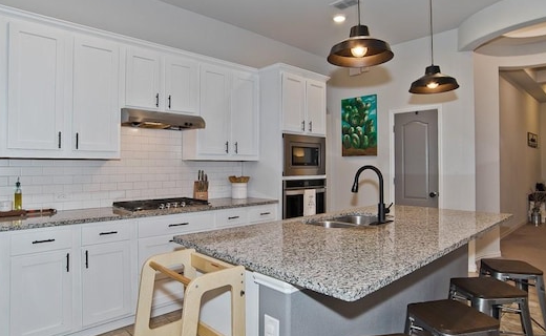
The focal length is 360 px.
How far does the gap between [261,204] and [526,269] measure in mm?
2468

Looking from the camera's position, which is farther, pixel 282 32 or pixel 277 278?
pixel 282 32

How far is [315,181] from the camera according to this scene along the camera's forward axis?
15.2 ft

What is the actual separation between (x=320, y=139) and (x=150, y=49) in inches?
91.4

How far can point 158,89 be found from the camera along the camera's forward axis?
350cm

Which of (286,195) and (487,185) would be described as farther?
(487,185)

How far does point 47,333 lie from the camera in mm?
2574

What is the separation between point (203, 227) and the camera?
346 cm

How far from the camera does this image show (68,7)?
10.7 ft

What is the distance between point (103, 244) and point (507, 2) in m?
4.70

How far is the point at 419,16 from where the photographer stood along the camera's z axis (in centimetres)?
433

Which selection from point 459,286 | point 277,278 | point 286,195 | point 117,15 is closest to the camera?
point 277,278

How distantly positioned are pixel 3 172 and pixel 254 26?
319 cm

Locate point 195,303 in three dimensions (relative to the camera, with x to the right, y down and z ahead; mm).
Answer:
(-294, 519, 1345)

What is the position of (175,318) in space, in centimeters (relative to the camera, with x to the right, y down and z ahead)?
(-88, 136, 319)

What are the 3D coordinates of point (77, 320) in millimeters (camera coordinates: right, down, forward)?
(-1505, 1176, 2714)

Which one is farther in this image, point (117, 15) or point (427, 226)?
point (117, 15)

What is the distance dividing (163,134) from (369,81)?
3298mm

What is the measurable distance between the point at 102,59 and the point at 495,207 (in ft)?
17.8

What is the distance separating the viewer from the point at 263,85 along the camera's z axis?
440 centimetres

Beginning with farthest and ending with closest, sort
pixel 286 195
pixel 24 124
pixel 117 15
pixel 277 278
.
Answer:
pixel 286 195
pixel 117 15
pixel 24 124
pixel 277 278

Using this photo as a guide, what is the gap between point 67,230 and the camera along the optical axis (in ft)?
8.74

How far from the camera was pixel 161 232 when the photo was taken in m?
3.18
